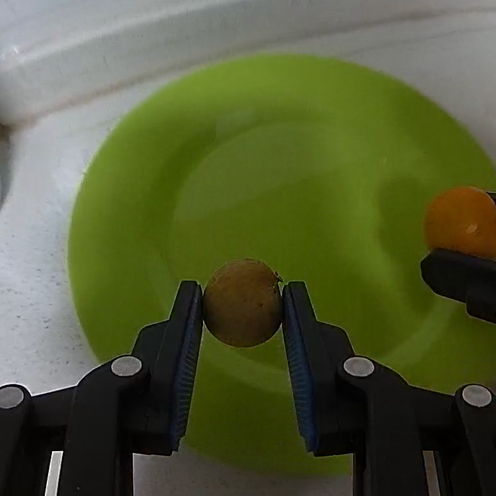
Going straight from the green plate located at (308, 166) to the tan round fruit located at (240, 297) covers 4.2 inches.
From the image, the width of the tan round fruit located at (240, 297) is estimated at 0.9 inches.
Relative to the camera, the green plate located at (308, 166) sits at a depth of 8.0 inches.
